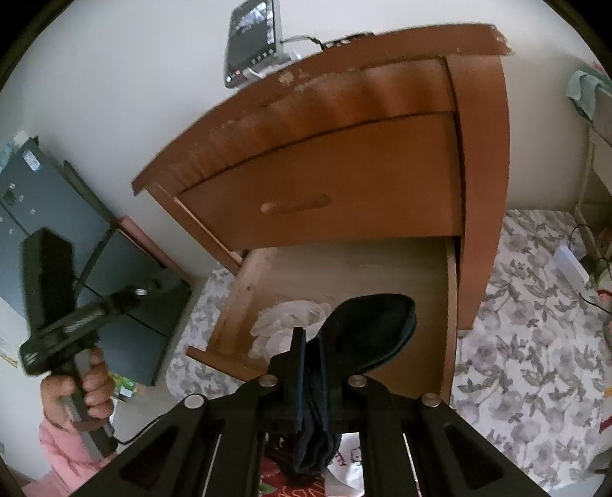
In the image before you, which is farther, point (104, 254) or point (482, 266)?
point (104, 254)

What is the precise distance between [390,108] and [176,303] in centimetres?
180.1

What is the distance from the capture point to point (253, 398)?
0.065 m

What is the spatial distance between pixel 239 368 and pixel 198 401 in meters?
0.229

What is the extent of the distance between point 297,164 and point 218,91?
0.517 m

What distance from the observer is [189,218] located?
36.3cm

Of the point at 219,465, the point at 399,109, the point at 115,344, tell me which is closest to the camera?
the point at 219,465

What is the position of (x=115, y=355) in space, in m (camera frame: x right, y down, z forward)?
(-1.225, 0.641, 1.042)

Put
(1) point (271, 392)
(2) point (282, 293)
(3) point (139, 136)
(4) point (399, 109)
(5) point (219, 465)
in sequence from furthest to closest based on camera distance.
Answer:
(3) point (139, 136), (2) point (282, 293), (4) point (399, 109), (1) point (271, 392), (5) point (219, 465)

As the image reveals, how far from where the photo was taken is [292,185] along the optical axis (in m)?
0.259

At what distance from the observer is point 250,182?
0.272 meters

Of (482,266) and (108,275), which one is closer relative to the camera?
(482,266)

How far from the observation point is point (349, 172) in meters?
0.223

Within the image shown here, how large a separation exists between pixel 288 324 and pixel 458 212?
274 mm

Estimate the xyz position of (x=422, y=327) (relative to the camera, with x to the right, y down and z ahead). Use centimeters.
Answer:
(15.7, 10.4, 28.2)

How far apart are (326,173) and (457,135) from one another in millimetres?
132

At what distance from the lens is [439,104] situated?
0.135 m

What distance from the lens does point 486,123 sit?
12.4cm

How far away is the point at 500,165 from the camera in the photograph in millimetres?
143

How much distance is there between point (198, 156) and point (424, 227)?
0.273 meters

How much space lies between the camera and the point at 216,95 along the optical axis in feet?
1.765

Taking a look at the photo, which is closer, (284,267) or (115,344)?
(284,267)

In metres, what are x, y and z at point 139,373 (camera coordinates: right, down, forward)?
(-1.147, 0.815, 1.162)
